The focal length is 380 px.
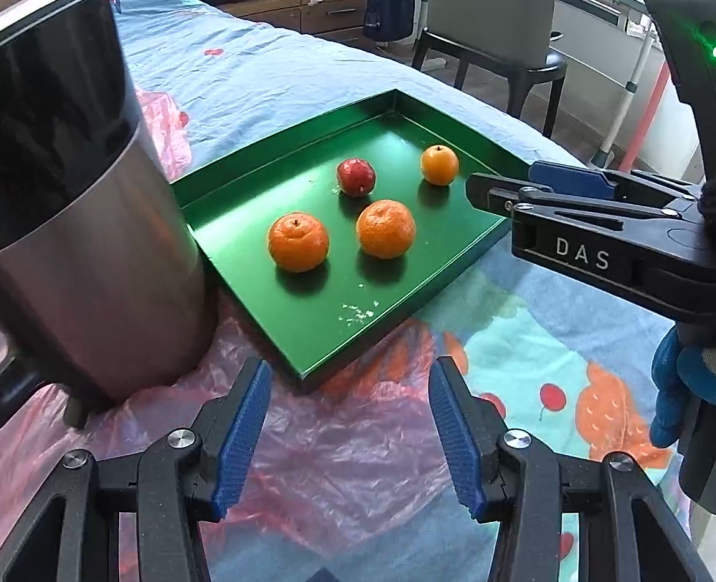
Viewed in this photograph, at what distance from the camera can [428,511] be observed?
184 millimetres

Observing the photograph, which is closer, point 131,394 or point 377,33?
point 131,394

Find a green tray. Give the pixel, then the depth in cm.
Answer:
(406, 303), 24.5 cm

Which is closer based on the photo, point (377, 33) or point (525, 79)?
point (525, 79)

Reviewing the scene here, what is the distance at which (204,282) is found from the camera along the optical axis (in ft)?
0.798

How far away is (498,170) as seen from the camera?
0.367 m

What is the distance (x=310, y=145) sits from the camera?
0.381m

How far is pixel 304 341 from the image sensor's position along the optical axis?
254 millimetres

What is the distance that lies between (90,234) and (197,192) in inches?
8.20

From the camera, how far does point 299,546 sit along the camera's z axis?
17.3cm

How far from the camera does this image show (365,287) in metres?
0.281

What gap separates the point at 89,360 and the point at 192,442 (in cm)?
14.9

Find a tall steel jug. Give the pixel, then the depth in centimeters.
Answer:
[39,224], 10.6 centimeters

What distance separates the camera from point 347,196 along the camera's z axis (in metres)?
0.338

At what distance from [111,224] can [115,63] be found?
0.071 metres

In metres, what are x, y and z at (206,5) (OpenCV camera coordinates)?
(-0.525, -0.988, 0.951)

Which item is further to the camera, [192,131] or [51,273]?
[192,131]

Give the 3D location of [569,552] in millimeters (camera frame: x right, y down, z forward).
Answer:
(135, 168, 167)

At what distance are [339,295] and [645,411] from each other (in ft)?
0.874

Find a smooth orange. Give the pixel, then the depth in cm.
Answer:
(439, 164), 32.7 cm

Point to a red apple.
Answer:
(355,176)
